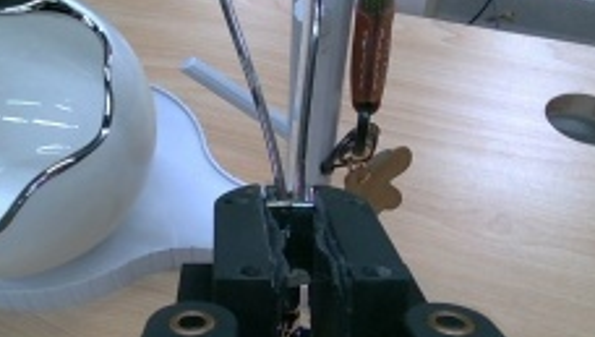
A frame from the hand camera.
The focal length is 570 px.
Prompt: 0.3 metres — is the small tan charm at x=377, y=171 closer than that to the camera? Yes or no?
Response: Yes

Prompt: How far away from the viewer does the surface at x=163, y=124 sit? I need it in m. Leave out the unit.
Response: 0.330

Prompt: Quick one: depth of the surface at x=463, y=16? I need it in m. Leave out the unit.
Response: 1.651

Prompt: Which of the surface at x=40, y=301 or the surface at x=220, y=64 is the shorter distance from the camera?
Response: surface at x=40, y=301

Prompt: Which one's nearer, the surface at x=562, y=189 or the surface at x=152, y=11?
Response: surface at x=562, y=189

Prompt: From this vantage point, how far off is the surface at x=442, y=53? I need it in m. Leave out the unit.
Response: 0.411

Prompt: Give an estimate of the distance between the small tan charm at x=377, y=171 and the surface at x=40, y=301. I need it in m. Leave out the unit.
Response: 0.164

